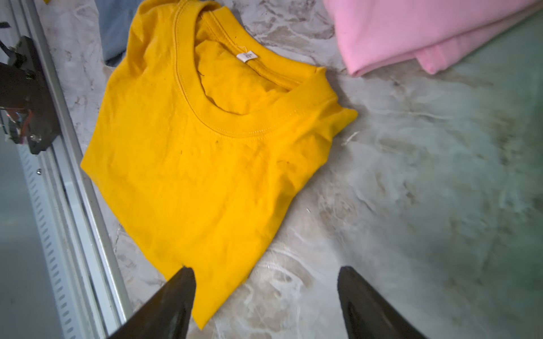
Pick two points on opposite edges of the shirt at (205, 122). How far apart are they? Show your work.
Physical size ≈ 24.0 cm
Edges: (130, 235), (259, 44)
Apparent size = sqrt((259 - 130)^2 + (235 - 44)^2) = 230 px
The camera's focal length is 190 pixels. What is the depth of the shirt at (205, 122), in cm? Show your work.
Distance = focal length * physical size / apparent size = 190 * 24.0 / 230 = 19.8 cm
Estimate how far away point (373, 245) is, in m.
0.150
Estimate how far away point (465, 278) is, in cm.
13.1
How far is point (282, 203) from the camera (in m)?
0.155
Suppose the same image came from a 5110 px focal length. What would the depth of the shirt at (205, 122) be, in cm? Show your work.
Distance = focal length * physical size / apparent size = 5110 * 24.0 / 230 = 533.2 cm
